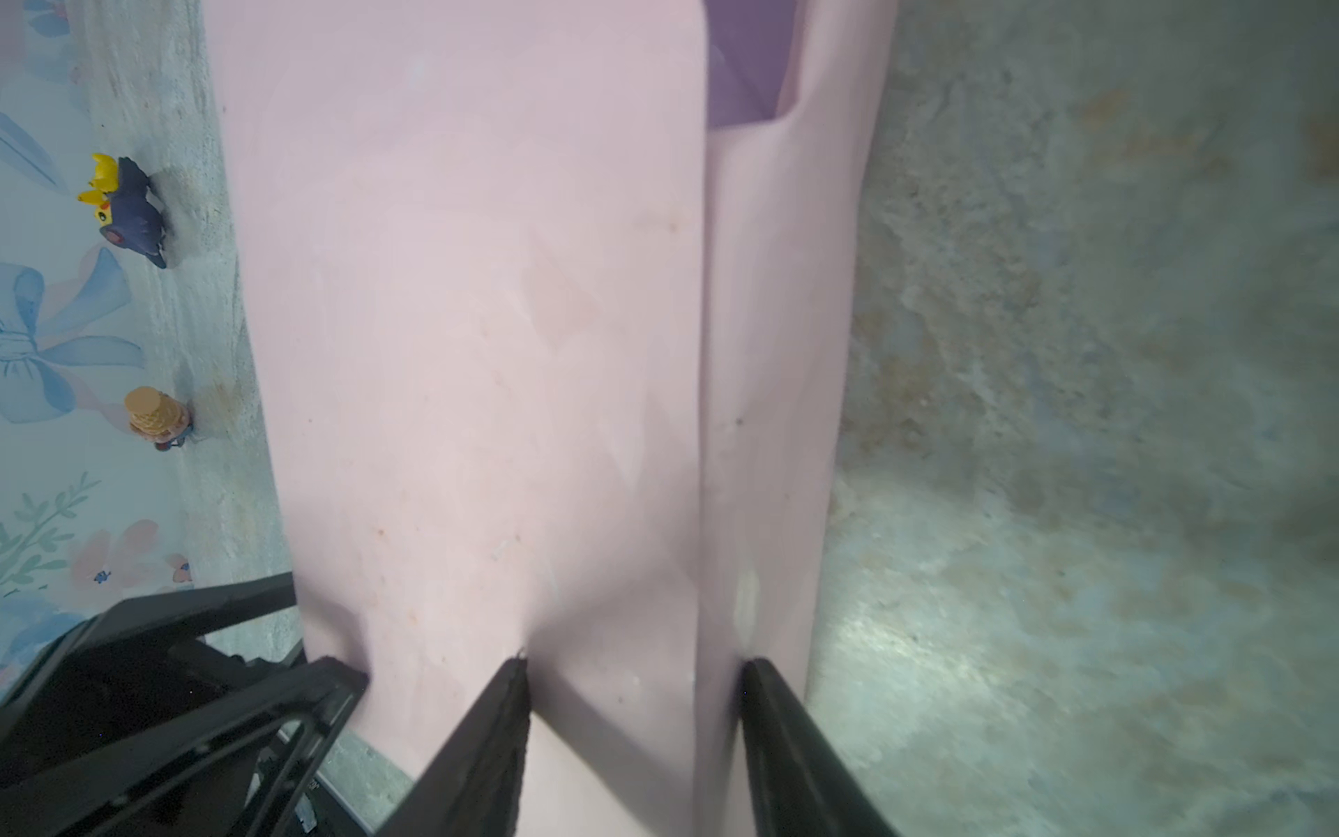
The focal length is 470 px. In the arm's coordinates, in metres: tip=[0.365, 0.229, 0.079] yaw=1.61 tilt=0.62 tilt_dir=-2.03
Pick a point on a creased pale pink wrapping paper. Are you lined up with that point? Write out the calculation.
Creased pale pink wrapping paper: at (546, 280)
Where the gripper would land if it went straight down: (643, 686)
Error right in the image ≈ -0.005 m
Error up in the image ≈ 0.073 m
Image right, in the arm's axes = (cos(yaw), sin(yaw)) = (cos(1.61), sin(1.61)) = (-0.039, 0.999)
Image up, in the arm's axes = (-sin(yaw), cos(yaw)) = (-0.999, -0.039)
Move = error right × image right + error up × image up = -0.005 × (-0.039, 0.999) + 0.073 × (-0.999, -0.039) = (-0.073, -0.008) m
New position = tip + move = (0.365, 0.229) + (-0.073, -0.008) = (0.292, 0.221) m
Length of the move = √((-0.073)² + (-0.008)²) = 0.073 m
Lined up (within 0.02 m)? 0.073 ≥ 0.02, so no
